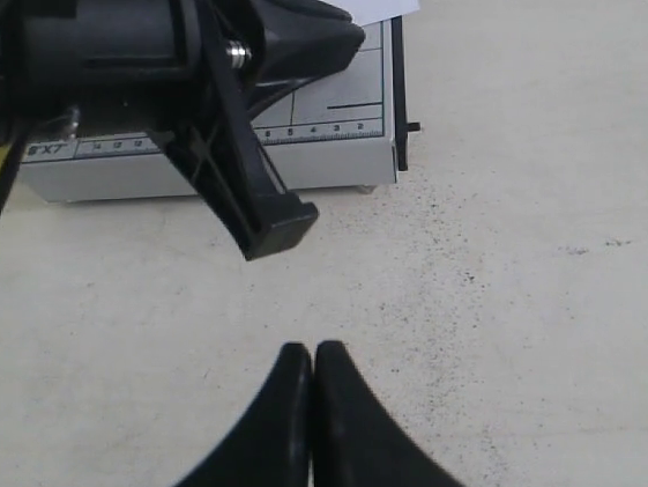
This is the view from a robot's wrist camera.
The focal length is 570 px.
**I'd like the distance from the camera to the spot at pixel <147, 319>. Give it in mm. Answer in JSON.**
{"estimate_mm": 256}

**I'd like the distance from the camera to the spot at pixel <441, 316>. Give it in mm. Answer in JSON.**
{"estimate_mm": 233}

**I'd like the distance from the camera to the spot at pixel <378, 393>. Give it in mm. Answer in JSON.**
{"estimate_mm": 223}

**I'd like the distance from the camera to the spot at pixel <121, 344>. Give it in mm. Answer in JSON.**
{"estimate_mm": 252}

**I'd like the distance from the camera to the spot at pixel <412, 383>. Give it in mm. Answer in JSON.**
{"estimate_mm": 222}

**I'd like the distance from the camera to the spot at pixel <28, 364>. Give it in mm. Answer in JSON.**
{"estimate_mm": 255}

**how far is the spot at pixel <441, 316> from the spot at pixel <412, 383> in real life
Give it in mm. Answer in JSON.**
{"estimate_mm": 30}

